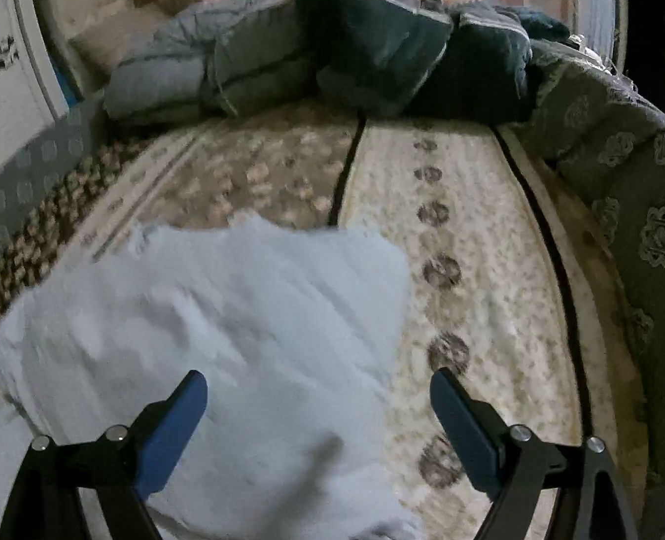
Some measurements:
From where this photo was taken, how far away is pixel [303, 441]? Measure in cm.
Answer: 20.1cm.
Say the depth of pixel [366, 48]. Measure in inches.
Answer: 19.9in.
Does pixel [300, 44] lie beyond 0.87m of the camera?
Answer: No.
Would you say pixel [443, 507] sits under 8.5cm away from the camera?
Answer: No.
